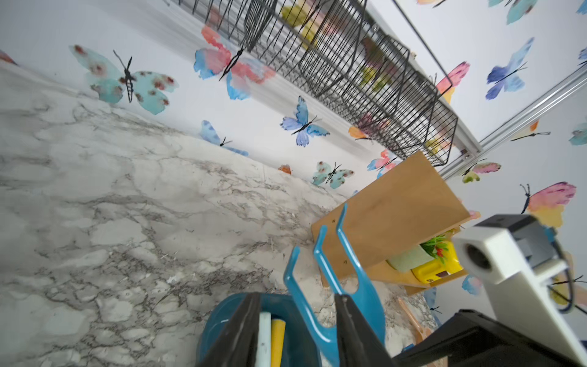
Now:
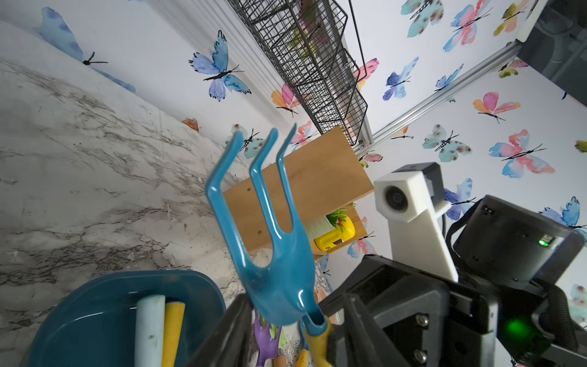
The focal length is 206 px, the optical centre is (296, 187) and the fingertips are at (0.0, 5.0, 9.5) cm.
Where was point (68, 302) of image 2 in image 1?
[218, 309]
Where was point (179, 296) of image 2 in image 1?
[281, 315]
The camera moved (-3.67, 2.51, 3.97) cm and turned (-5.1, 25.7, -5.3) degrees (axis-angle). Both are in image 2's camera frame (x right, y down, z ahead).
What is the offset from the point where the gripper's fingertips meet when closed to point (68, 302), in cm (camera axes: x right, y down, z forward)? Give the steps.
Same point in image 1: (218, 309)
Lens distortion: small
Without the rotation = (218, 309) rotated by (5.1, -25.7, 5.3) degrees = (74, 309)
Parallax in y = 309 - 302 = 7 px, too small to triangulate
Depth ≈ 15.7 cm
Right of the camera ≈ -17.4 cm
Down from the camera ≈ 8.2 cm
From the fingertips = (right, down, depth) - fingertips = (-17.4, 8.2, 15.7) - (0.0, 5.0, 9.5) = (-17.4, 3.2, 6.2) cm
Would closing now pinch that exact spot? no
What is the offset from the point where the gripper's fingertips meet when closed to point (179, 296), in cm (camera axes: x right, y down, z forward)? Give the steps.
Same point in image 1: (281, 315)
Lens distortion: small, but non-square pixels can throw off triangulation
Depth ≈ 26.2 cm
Right of the camera ≈ -14.9 cm
Down from the camera ≈ 13.1 cm
From the fingertips = (right, down, depth) - fingertips = (-14.9, 13.1, 26.2) - (0.0, 5.0, 9.5) = (-14.9, 8.1, 16.7) cm
Would closing now pinch that exact spot? no
